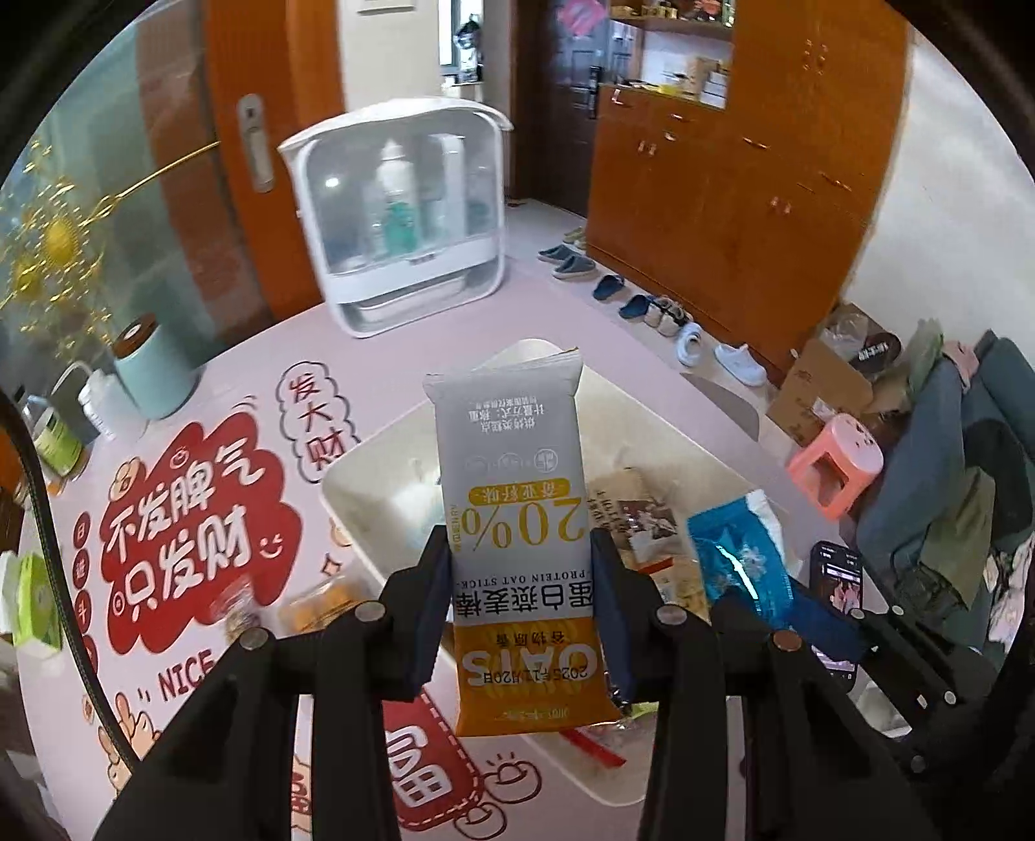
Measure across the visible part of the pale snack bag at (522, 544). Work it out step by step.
True size ≈ 3.9 cm
Edges: (452, 551), (588, 538)
Size in pixels = sqrt((588 - 452)^2 + (551 - 538)^2) = 137 px
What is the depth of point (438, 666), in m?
0.28
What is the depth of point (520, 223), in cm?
255.4
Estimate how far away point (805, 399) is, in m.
1.23
